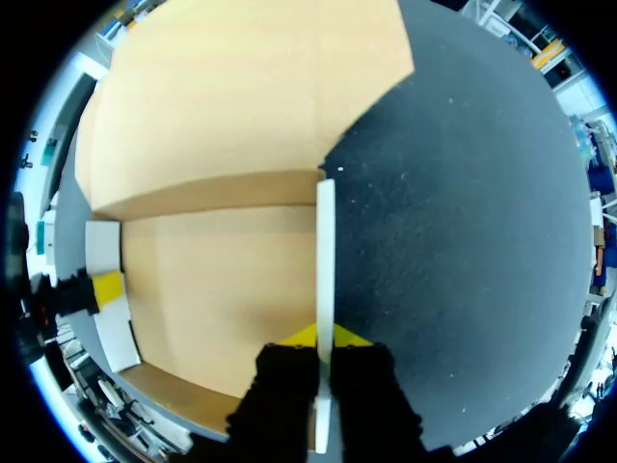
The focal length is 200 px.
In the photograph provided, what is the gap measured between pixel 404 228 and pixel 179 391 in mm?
211

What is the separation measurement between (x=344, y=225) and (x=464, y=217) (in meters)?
0.078

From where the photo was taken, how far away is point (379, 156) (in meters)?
0.106

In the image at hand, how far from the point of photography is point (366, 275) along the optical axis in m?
0.108

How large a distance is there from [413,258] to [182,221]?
14.5cm

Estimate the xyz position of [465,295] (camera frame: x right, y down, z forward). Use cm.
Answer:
(9.3, 3.1, 10.5)

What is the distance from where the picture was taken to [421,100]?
10.4 centimetres

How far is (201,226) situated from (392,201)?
115 mm

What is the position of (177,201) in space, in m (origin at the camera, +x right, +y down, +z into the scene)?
(-0.076, -0.024, 0.084)

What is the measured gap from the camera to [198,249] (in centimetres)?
10.9

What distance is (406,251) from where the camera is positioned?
0.107m

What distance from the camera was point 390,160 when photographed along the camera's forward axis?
106mm

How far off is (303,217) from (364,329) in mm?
72

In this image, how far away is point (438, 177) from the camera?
0.344 ft

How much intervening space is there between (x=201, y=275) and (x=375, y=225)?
10.8 centimetres

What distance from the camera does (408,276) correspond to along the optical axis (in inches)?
4.21

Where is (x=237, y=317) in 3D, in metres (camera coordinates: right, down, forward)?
(-0.051, 0.042, 0.109)

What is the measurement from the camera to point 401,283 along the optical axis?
10.7 cm
